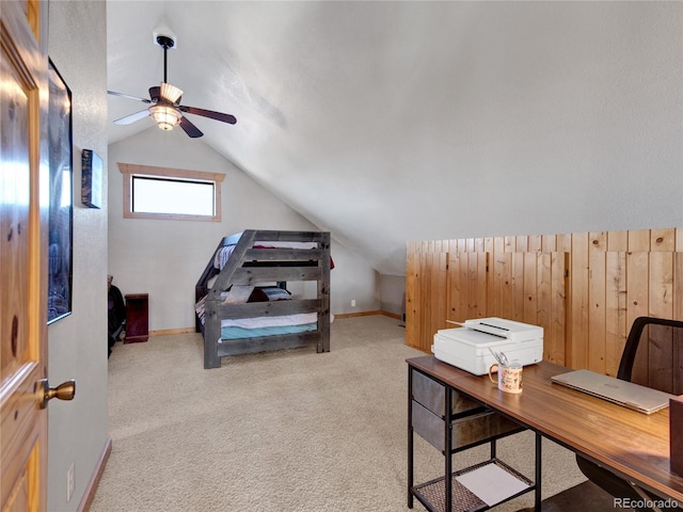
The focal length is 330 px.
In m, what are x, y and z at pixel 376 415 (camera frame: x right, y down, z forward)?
(0.25, 1.16, 2.39)

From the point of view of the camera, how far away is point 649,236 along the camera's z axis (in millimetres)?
2041

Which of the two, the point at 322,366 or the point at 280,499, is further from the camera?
the point at 322,366

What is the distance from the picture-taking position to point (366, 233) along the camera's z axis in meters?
4.75

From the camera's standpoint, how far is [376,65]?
215cm

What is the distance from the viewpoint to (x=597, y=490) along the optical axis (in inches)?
51.6

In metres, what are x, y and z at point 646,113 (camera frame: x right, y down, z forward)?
(1.39, -0.65, 1.51)

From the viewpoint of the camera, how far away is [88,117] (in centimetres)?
154

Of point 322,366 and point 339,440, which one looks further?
point 322,366

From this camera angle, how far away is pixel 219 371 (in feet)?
10.7

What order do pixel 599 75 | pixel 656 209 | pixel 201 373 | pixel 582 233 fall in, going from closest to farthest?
pixel 599 75
pixel 656 209
pixel 582 233
pixel 201 373

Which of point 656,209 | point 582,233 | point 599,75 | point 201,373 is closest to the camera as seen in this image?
point 599,75

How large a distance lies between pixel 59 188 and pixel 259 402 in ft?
6.68

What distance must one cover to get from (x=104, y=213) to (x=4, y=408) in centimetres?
158

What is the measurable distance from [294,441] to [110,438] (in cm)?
111

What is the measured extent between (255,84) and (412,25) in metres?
1.71

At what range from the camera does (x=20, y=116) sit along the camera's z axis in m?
0.58

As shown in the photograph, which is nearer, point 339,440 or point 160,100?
point 339,440

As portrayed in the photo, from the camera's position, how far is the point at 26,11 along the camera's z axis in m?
0.60

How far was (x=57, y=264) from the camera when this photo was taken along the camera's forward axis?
1141 millimetres

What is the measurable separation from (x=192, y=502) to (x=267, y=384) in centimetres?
140

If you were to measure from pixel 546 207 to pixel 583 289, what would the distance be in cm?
68

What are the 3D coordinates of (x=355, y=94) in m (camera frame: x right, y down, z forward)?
(0.11, -1.22, 2.49)
